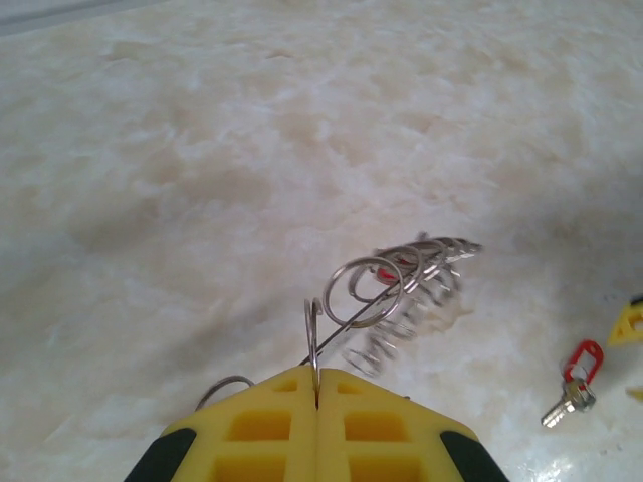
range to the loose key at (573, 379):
12.8in
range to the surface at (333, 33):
17.5in
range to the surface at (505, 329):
13.2in
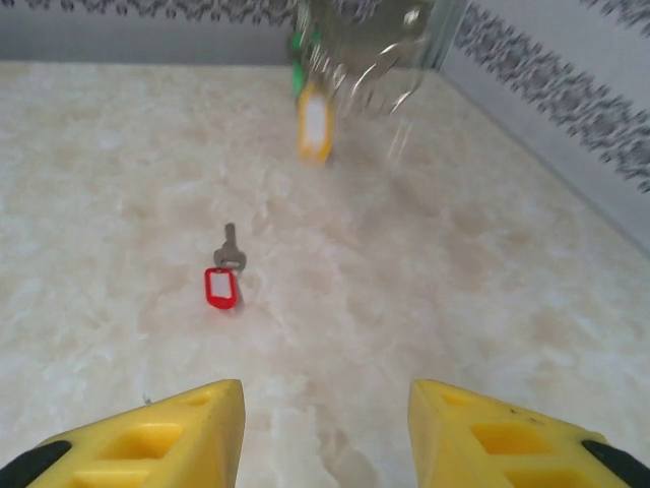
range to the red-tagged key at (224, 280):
11.9in
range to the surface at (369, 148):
19.0in
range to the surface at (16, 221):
12.0in
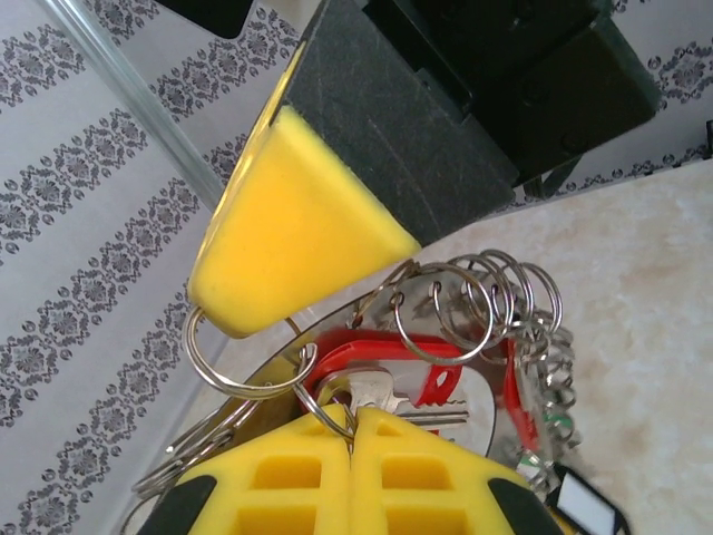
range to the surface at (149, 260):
27.3in
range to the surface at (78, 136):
25.1in
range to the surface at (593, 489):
7.4in
